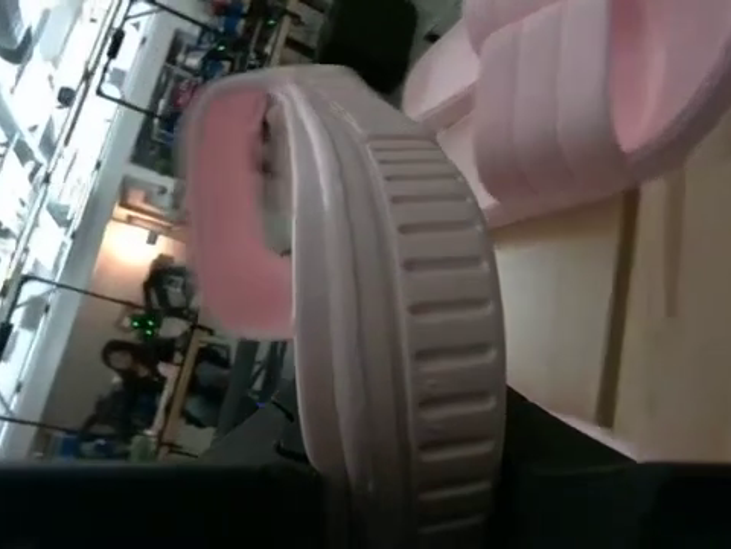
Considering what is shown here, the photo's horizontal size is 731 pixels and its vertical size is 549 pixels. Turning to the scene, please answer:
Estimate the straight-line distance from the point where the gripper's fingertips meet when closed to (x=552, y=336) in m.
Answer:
0.176

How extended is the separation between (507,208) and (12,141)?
4.624m

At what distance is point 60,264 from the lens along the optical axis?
381.0cm

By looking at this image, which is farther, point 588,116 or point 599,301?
point 599,301

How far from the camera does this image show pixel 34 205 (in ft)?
12.453

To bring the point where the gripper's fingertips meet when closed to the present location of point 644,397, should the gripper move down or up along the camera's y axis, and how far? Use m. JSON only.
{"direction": "down", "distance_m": 0.070}

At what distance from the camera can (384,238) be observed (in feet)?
0.216

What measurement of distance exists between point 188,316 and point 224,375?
1.628 feet

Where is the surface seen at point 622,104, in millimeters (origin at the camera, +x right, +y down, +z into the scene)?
(108, -72, 211)

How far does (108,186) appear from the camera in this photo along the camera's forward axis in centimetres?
396.9

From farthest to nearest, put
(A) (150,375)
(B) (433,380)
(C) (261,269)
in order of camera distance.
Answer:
(A) (150,375)
(C) (261,269)
(B) (433,380)

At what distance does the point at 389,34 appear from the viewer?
339.2cm

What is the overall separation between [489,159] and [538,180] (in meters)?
0.028

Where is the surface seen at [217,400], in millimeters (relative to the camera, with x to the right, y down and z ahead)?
(-883, 746, 2886)

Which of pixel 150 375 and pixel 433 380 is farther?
pixel 150 375

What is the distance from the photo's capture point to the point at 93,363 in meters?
3.517

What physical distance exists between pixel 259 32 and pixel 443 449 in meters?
4.108

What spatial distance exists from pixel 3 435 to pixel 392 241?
4.367m

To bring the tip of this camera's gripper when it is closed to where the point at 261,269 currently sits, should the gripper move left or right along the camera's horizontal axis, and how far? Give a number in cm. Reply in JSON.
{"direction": "left", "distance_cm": 3.9}

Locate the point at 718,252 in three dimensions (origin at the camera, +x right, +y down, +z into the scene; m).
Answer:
(0.247, -0.015, 0.352)

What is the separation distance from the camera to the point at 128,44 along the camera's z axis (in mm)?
4066

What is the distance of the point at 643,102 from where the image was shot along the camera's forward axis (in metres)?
0.213

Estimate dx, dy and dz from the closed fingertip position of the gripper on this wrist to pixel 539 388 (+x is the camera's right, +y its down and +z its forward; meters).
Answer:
(0.084, 0.039, 0.148)

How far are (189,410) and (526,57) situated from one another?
2940 mm

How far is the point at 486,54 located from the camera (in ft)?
0.903

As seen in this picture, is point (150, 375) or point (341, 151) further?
point (150, 375)

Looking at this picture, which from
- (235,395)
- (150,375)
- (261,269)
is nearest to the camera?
(261,269)
